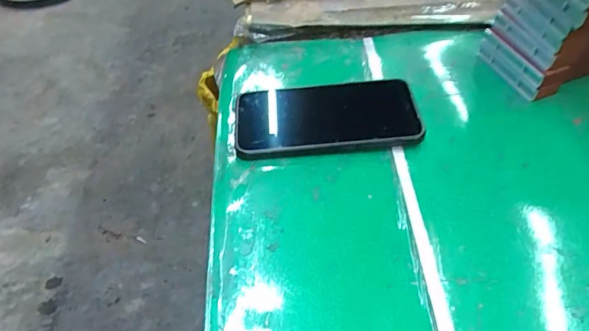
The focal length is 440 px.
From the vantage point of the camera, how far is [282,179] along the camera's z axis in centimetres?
36.4

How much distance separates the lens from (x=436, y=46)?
471mm

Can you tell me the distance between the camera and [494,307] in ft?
0.954

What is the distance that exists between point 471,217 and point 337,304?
12.6 centimetres

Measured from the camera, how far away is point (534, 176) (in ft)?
1.177

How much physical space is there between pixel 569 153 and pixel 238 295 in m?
0.298

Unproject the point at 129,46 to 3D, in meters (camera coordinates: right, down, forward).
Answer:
(-0.610, -0.440, 1.623)

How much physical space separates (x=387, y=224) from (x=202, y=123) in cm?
109.7

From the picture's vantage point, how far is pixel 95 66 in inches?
61.77

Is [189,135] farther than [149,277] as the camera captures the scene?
Yes

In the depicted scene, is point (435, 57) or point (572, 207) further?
point (435, 57)

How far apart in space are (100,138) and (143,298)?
566 millimetres

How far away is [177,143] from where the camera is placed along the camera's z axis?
1.311 metres

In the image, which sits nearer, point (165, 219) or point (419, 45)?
point (419, 45)

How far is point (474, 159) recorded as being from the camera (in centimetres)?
37.0

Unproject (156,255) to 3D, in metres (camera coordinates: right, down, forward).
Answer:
(-0.339, 0.221, 1.080)

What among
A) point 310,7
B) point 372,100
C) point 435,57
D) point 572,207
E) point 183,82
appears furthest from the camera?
point 183,82

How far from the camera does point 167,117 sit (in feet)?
4.570

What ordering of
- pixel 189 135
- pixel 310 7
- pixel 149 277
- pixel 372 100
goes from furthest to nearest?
pixel 189 135 → pixel 149 277 → pixel 310 7 → pixel 372 100

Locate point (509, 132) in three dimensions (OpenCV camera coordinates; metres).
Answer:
(0.191, -0.029, 0.391)

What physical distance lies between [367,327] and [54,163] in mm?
1233

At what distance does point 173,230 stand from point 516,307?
3.112ft

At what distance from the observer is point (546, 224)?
33.0cm
